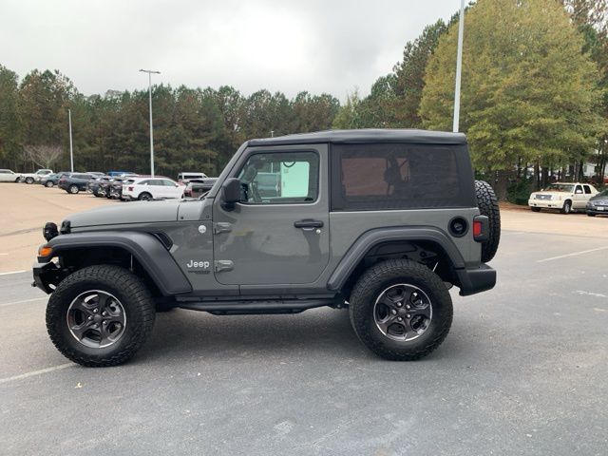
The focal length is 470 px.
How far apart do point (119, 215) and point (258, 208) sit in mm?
1266

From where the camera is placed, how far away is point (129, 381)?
151 inches

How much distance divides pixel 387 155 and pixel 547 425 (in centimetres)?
241

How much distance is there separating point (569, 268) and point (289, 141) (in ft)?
22.5

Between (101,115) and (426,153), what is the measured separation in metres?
83.2

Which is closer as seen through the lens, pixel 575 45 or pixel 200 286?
pixel 200 286

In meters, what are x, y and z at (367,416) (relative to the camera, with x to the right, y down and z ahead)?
(0.44, 1.30, 3.27)

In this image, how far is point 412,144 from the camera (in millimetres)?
4277

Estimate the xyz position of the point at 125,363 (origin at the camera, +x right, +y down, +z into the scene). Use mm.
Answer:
(-1577, 1199, 4184)

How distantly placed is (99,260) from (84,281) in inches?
16.4

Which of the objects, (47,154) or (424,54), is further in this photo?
(47,154)

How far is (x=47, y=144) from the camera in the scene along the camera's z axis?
2753 inches

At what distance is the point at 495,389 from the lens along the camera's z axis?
3703mm

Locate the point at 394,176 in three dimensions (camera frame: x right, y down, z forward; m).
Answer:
(0.82, -0.47, 4.25)

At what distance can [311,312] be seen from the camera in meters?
5.83

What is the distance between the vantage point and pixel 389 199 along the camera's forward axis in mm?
4246

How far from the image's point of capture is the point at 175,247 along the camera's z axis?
4129 mm

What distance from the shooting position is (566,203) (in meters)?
24.4

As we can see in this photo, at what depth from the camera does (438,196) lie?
4.29 metres

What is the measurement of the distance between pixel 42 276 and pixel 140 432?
195 centimetres

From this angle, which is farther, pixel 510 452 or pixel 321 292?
pixel 321 292

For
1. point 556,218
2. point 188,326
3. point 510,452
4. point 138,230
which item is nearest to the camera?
point 510,452

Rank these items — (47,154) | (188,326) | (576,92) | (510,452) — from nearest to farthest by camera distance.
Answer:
(510,452)
(188,326)
(576,92)
(47,154)
